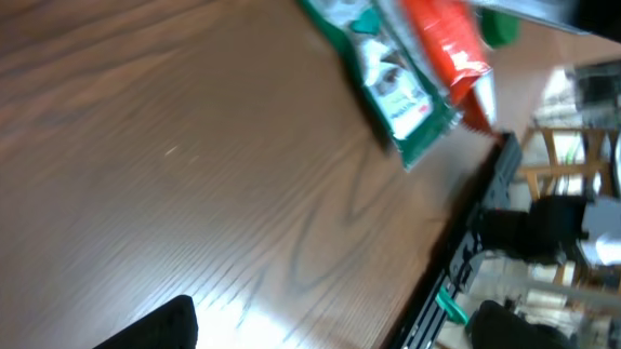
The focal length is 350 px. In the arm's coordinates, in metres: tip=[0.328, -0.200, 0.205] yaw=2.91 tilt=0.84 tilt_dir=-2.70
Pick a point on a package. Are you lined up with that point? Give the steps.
Package: pixel (415, 113)
Spot straight below the gripper: (147, 244)
Gap right in the image ≈ 0.260 m
Gap up in the image ≈ 0.134 m
Image right, in the arm's axes = (cos(yaw), sin(yaw)) = (cos(2.91), sin(2.91)) = (-0.973, 0.230)
Image up, in the arm's axes = (-sin(yaw), cos(yaw)) = (-0.230, -0.973)
Move = gap right × image right + gap up × image up = 0.260 × (-0.973, 0.230) + 0.134 × (-0.230, -0.973) = (-0.284, -0.071) m
Target = tip + move = (0.328, -0.200) + (-0.284, -0.071) = (0.044, -0.271) m
Length of the move = √((-0.284)² + (-0.071)²) = 0.293 m
Lined up (within 0.02 m)? 0.293 ≥ 0.02, so no
